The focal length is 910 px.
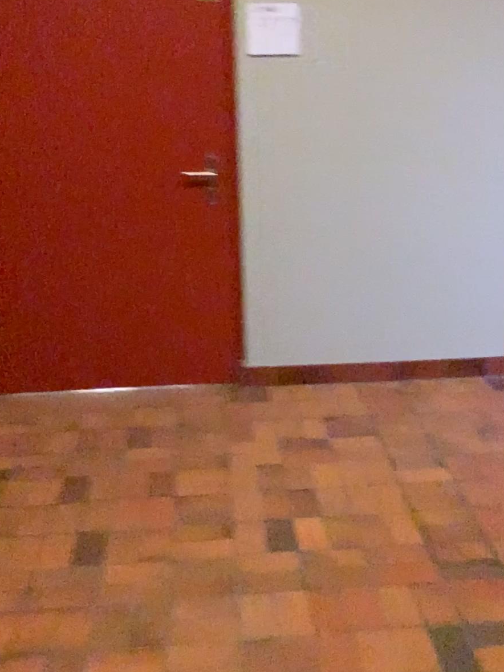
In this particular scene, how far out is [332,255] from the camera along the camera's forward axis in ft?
13.5

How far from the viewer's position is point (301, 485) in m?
3.33

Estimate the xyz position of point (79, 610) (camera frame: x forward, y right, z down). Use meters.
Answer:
(2.65, -0.49, 0.78)

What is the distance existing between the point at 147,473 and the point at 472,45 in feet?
7.38

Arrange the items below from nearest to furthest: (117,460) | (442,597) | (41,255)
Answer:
(442,597)
(117,460)
(41,255)

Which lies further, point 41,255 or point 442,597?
point 41,255

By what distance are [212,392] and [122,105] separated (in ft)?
4.38

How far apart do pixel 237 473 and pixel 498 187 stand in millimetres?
1771

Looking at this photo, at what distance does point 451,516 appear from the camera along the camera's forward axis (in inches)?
122

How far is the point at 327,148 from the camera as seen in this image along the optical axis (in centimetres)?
395

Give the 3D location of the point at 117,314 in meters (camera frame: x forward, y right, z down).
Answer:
(4.18, -0.61, -0.10)

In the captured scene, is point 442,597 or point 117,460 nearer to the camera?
point 442,597

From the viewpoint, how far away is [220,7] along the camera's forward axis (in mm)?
3754

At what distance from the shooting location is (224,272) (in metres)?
4.15

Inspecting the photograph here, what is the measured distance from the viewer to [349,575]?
2.78 metres

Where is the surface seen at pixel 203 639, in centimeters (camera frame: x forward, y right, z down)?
(252, -13, 82)

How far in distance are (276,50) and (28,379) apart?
6.08ft

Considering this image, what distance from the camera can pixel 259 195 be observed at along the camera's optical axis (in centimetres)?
401

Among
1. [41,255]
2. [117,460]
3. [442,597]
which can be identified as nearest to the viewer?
[442,597]

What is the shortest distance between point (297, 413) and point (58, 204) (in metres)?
1.38

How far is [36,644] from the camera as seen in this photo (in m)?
2.52

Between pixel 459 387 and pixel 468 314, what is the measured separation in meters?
0.35
